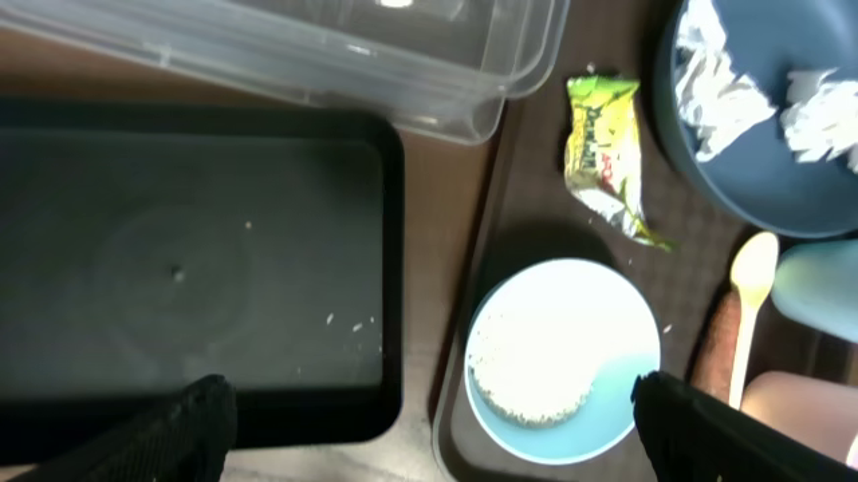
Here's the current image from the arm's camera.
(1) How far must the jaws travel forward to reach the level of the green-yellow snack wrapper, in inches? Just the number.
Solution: 8
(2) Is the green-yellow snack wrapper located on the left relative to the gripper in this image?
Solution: No.
